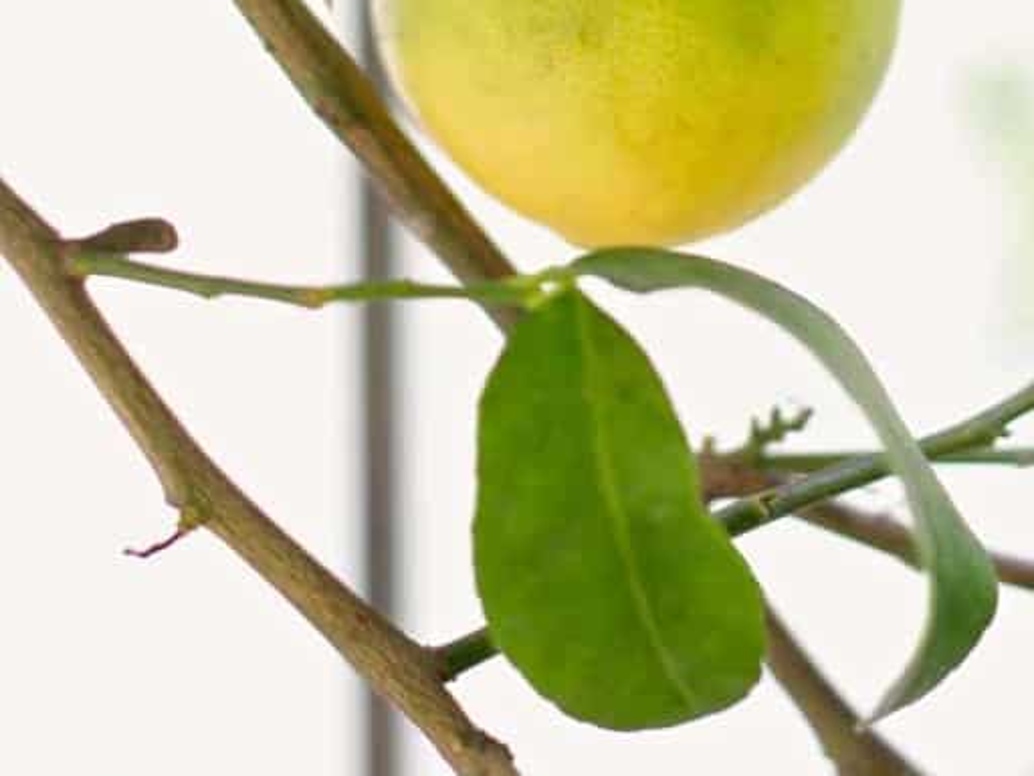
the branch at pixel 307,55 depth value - 61 centimeters.
